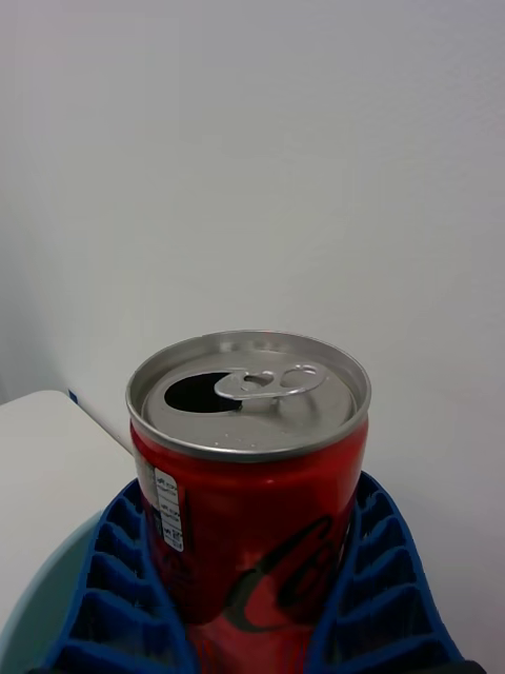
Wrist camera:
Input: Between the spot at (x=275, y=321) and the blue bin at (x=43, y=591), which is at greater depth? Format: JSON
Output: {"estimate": "spot at (x=275, y=321)"}
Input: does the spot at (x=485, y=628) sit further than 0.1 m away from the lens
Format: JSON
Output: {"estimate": true}
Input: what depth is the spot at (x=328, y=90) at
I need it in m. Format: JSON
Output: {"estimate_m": 0.221}
